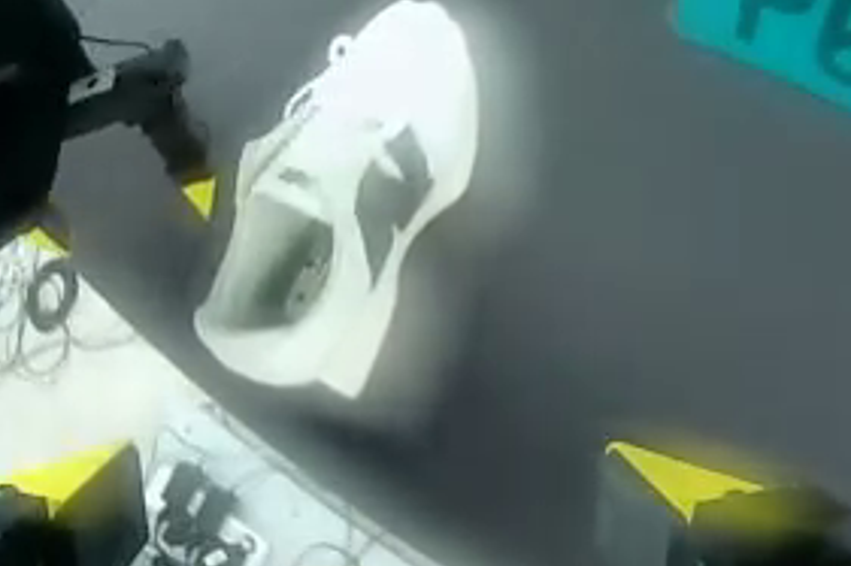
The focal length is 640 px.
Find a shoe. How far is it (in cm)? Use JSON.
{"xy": [343, 201], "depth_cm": 35.2}
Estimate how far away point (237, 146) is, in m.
0.517
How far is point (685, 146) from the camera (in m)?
0.394
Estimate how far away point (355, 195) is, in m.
0.352
